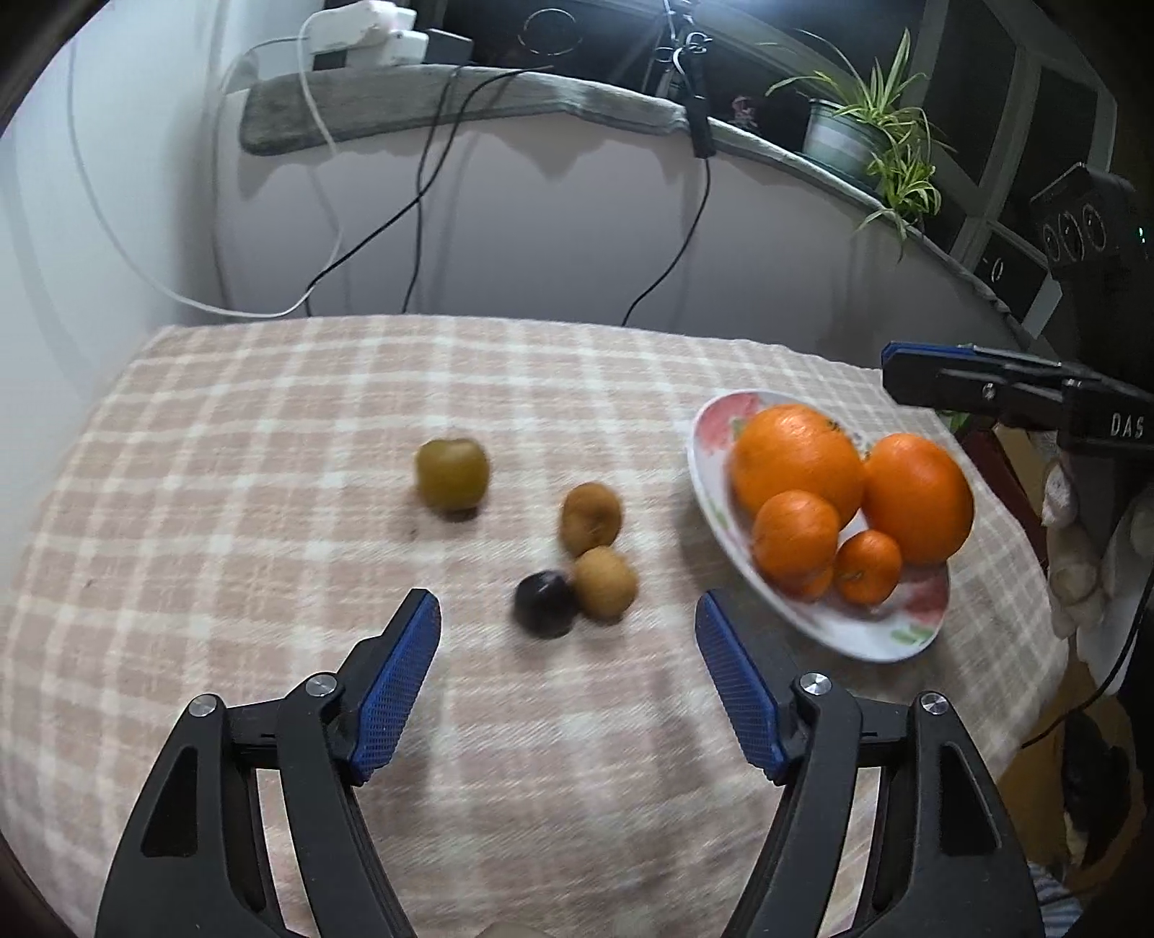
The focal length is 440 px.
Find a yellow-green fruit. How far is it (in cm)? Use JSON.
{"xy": [451, 467], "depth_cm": 17.6}
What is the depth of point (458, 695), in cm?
13.7
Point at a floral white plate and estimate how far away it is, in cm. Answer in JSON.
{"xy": [895, 630], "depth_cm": 15.9}
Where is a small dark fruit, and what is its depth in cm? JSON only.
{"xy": [542, 600], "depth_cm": 15.2}
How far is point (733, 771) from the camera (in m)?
0.132
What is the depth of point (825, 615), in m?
0.168
